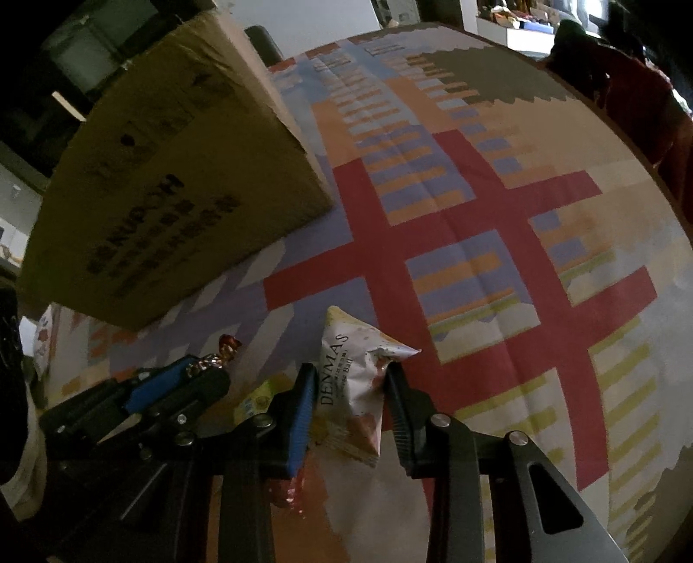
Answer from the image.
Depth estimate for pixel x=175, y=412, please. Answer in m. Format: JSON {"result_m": 0.096}
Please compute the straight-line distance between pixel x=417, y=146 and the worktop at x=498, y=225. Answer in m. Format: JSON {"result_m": 0.091}
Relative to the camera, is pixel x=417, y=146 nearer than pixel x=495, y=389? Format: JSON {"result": false}
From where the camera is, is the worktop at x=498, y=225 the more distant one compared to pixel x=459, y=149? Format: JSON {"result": false}
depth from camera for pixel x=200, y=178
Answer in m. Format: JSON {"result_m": 0.112}
